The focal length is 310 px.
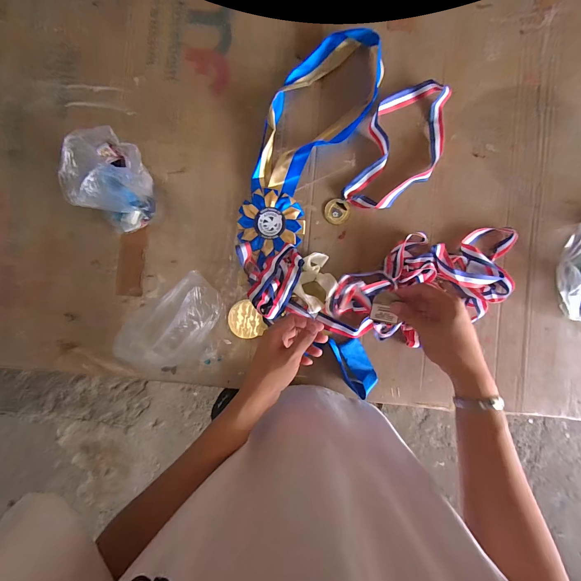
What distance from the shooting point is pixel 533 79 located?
23.48 inches

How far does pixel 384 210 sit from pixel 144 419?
51.80 inches

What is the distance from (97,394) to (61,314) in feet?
3.020

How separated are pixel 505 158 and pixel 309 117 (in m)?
0.388

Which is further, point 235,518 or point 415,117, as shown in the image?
point 415,117

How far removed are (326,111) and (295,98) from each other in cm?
6.3

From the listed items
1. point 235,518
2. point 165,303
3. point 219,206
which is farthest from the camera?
point 219,206

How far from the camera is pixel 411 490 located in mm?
323

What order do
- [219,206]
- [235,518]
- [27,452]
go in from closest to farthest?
[235,518] → [219,206] → [27,452]

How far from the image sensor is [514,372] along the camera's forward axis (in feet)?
1.925

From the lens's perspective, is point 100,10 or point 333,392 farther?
point 100,10

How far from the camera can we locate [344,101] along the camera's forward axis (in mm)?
600

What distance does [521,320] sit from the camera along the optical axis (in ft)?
1.925

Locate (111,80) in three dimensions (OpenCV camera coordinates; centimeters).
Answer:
(-36.1, -42.4, 61.9)

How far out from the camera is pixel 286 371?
0.389m

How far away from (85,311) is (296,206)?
0.453 metres

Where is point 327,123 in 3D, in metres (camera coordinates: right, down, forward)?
(0.072, -0.325, 0.597)

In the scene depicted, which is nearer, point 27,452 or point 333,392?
point 333,392

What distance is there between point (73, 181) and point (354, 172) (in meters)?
0.461

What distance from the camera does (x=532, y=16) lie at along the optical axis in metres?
0.602

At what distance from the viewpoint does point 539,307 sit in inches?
22.96

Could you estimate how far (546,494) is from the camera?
4.371 feet

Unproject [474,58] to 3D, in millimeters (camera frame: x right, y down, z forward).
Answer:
(361, -454, 602)
